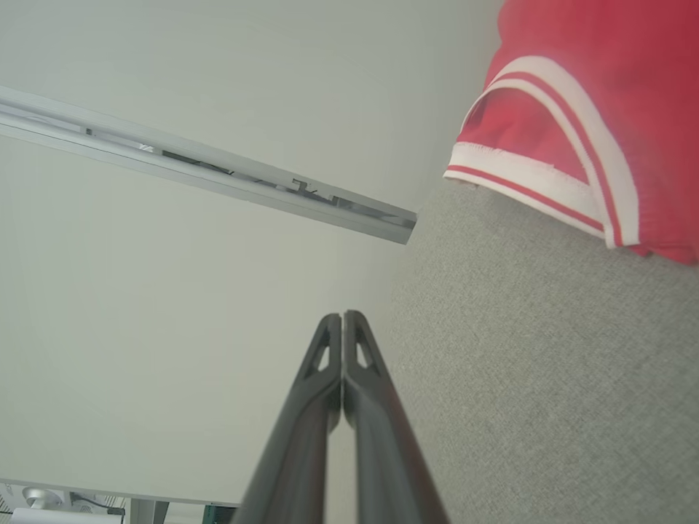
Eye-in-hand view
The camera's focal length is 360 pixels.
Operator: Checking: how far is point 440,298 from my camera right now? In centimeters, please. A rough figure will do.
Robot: About 31 centimeters
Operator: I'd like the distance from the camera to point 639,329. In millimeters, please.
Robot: About 153 millimeters
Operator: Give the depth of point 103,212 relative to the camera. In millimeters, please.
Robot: About 677 millimeters
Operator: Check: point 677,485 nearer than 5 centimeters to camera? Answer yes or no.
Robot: No
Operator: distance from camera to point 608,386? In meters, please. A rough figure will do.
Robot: About 0.16 meters
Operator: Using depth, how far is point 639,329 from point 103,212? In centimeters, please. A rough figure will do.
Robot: About 80 centimeters
